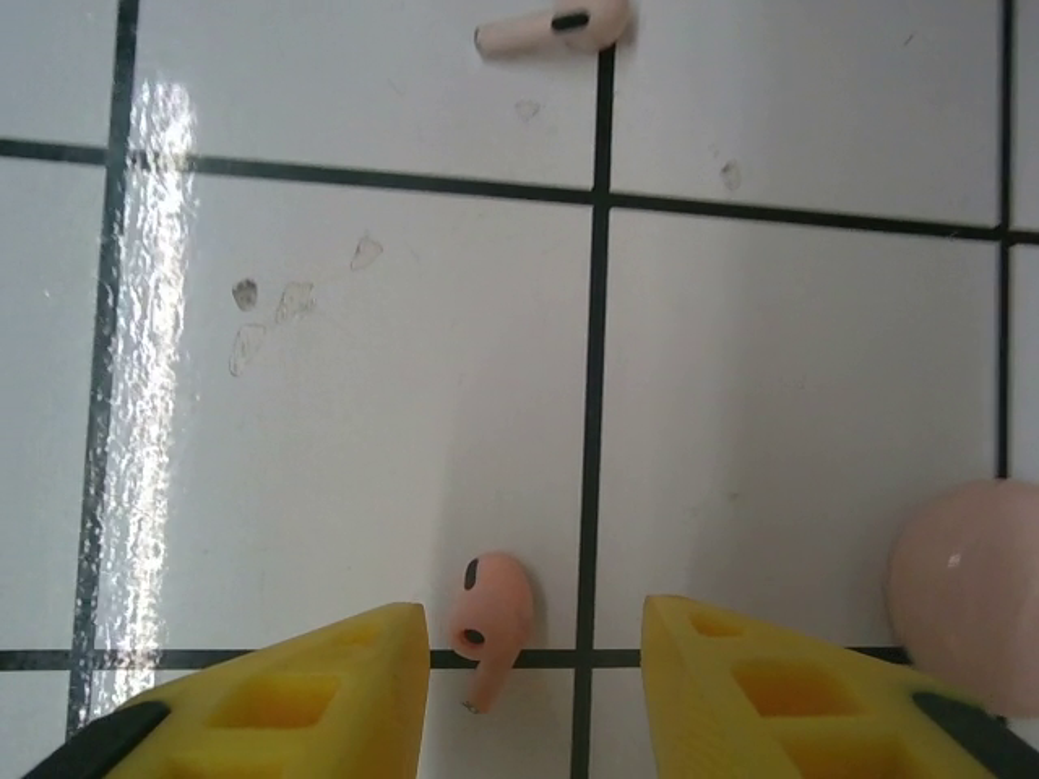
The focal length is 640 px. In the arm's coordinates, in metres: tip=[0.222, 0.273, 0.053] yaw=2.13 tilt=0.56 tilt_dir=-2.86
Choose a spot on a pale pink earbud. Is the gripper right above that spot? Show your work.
Pale pink earbud: at (492, 615)
Going straight down, the gripper lands at: (504, 585)
Error right in the image ≈ -0.003 m
Error up in the image ≈ -0.004 m
Image right, in the arm's axes = (cos(yaw), sin(yaw)) = (cos(2.13), sin(2.13)) = (-0.531, 0.848)
Image up, in the arm's axes = (-sin(yaw), cos(yaw)) = (-0.848, -0.531)
Move = error right × image right + error up × image up = -0.003 × (-0.531, 0.848) + (-0.004) × (-0.848, -0.531) = (0.005, 0.000) m
New position = tip + move = (0.222, 0.273) + (0.005, 0.000) = (0.227, 0.273) m
Distance to move = √(0.005² + 0.000²) = 0.005 m
Lined up (within 0.02 m)? 0.005 < 0.02, so yes
